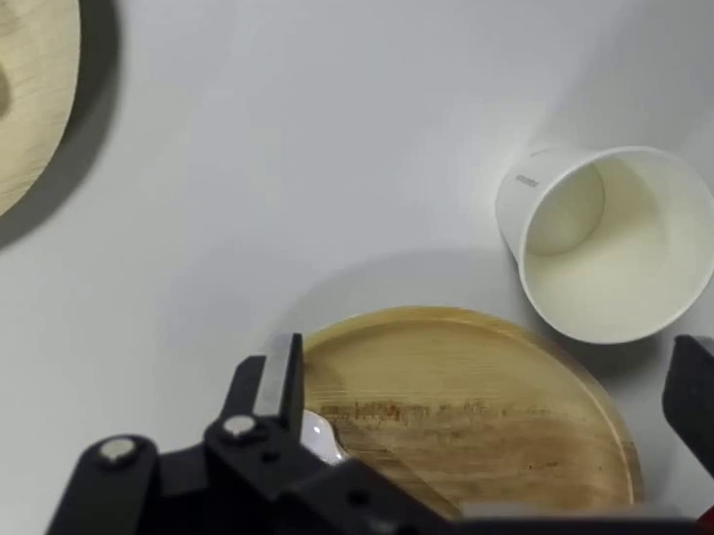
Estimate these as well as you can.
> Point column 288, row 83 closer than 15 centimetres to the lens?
nope
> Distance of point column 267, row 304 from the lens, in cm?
35.6 centimetres
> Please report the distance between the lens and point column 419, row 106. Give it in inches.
13.0 inches
